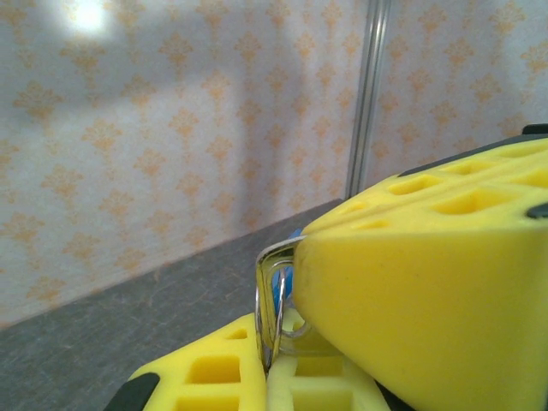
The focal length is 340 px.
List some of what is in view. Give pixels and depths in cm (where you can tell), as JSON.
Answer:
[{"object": "silvery keyring", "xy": [272, 300]}, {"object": "blue tag", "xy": [288, 282], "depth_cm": 6.4}, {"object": "flat silvery key", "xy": [321, 342]}]

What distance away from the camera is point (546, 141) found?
0.242ft

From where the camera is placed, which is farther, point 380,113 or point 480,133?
point 380,113

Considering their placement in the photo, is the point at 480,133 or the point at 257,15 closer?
the point at 257,15

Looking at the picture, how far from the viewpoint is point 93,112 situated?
52.8cm

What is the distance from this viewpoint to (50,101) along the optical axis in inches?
19.29

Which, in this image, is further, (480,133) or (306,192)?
(306,192)

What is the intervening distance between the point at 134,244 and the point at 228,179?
9.13 inches

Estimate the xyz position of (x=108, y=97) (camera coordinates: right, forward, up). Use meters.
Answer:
(-0.257, 0.532, 0.174)

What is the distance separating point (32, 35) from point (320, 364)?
56.8 centimetres

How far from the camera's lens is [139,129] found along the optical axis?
22.84 inches

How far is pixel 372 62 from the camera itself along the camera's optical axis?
2.684 feet

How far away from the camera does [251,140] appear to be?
0.73 meters

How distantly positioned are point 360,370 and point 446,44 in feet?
2.65

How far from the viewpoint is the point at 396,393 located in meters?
0.05

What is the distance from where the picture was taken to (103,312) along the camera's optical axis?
0.58 meters

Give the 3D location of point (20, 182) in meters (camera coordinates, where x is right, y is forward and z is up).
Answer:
(-0.377, 0.505, 0.036)

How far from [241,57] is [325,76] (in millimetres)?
234
